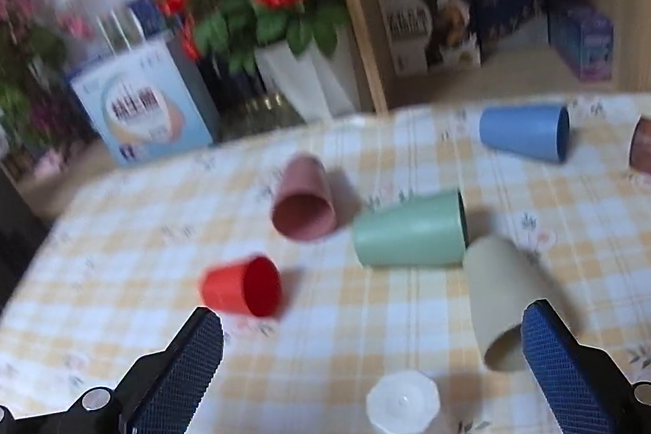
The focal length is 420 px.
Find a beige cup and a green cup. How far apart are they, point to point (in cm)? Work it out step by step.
Beige cup: pixel (507, 283), depth ≈ 30.2 cm
Green cup: pixel (425, 232), depth ≈ 37.2 cm
Gap in the image plane ≈ 6.6 cm
Depth gap = 37.2 - 30.2 = 7.0 cm
Straight-line distance = √(gap in the image plane² + depth gap²) = √(6.6² + 7.0²) = 9.6 cm
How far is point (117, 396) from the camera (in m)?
0.071
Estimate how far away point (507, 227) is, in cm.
42.6
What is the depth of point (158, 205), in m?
0.623
